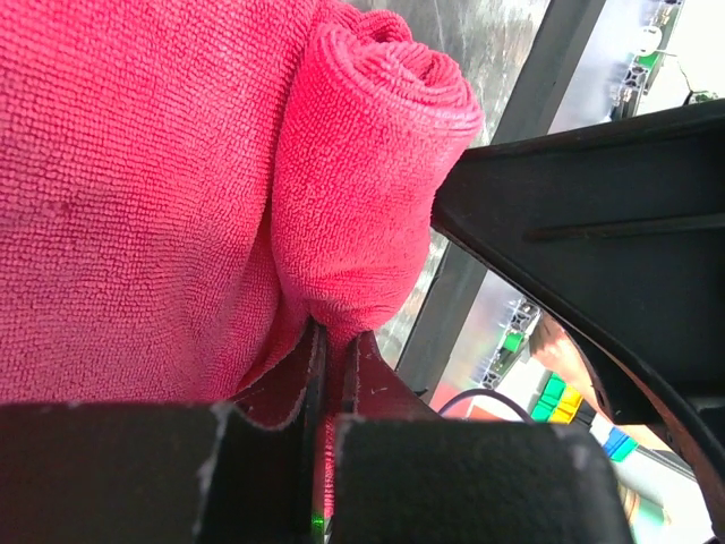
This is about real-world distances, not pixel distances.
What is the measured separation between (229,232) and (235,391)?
0.06m

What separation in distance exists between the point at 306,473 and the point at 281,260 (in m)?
0.07

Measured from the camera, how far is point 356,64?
3.75 inches

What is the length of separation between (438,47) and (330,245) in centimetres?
10.3

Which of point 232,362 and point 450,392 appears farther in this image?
point 450,392

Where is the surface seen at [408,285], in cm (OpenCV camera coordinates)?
(1.5, 0.3, 13.6)

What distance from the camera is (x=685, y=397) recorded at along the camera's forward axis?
98 mm

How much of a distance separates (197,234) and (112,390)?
3.9cm

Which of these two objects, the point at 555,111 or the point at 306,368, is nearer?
the point at 306,368

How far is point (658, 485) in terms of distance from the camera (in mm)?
2597

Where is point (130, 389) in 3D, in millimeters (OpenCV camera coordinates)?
(-53, 26, 101)

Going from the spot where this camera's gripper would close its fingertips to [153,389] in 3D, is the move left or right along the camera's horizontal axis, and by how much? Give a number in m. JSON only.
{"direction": "left", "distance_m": 0.044}

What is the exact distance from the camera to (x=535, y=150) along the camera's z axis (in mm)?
108

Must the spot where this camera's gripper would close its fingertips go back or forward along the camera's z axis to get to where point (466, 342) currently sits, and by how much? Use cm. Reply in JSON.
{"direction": "forward", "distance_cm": 32.2}

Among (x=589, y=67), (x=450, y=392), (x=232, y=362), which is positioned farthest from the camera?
(x=450, y=392)

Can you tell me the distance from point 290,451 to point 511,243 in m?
0.08

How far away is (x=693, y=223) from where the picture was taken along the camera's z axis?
0.316 feet

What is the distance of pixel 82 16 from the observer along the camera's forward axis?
6.6 centimetres

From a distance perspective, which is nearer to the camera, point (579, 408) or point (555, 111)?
point (555, 111)

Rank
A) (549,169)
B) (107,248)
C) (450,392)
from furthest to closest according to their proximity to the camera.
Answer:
(450,392)
(549,169)
(107,248)

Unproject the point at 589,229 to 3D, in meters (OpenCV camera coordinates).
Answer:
(0.054, -0.011, 0.104)

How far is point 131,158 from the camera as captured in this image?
0.08 meters

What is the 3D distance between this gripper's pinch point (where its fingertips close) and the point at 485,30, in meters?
0.15

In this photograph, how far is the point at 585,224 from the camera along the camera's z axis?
105mm

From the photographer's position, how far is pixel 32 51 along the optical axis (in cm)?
6.3

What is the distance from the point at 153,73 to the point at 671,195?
110mm

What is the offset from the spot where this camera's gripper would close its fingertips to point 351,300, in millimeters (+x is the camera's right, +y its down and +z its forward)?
(3, -10, -24)
